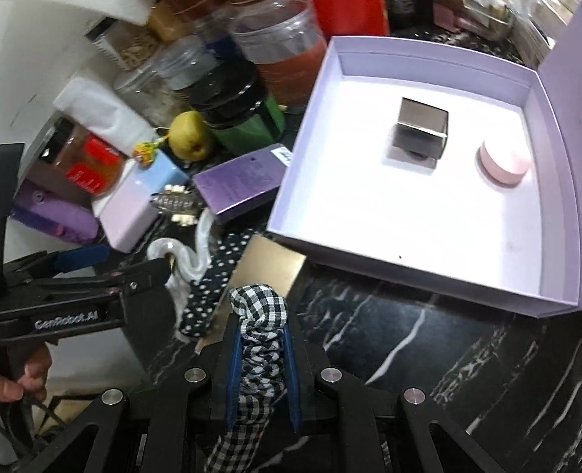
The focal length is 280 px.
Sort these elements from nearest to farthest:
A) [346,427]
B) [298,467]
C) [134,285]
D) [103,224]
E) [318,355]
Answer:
[346,427] → [318,355] → [134,285] → [298,467] → [103,224]

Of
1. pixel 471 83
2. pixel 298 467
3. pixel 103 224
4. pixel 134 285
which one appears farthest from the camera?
pixel 103 224

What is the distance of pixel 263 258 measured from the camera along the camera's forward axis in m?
0.191

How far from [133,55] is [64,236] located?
24.6cm

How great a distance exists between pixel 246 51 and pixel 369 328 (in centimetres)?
25.2

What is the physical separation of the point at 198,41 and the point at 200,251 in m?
0.207

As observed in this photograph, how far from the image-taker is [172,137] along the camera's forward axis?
0.257 metres

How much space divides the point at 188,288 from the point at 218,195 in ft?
0.261

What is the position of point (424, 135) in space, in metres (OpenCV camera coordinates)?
(0.106, -0.080, 0.190)

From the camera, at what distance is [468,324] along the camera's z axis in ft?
0.543

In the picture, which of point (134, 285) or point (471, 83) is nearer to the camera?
point (134, 285)

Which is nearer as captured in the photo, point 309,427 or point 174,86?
point 309,427

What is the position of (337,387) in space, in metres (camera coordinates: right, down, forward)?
(0.014, 0.043, 0.070)

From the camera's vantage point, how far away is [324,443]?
6.49 inches

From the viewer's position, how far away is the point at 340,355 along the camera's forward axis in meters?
0.187

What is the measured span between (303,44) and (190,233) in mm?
212

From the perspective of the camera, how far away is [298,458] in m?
0.165

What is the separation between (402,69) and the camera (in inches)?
9.28

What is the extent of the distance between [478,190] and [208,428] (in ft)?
0.791

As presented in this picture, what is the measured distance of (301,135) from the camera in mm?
194

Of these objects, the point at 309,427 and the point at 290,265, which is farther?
the point at 290,265

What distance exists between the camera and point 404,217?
0.204m

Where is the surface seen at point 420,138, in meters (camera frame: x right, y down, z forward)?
(0.105, -0.079, 0.194)
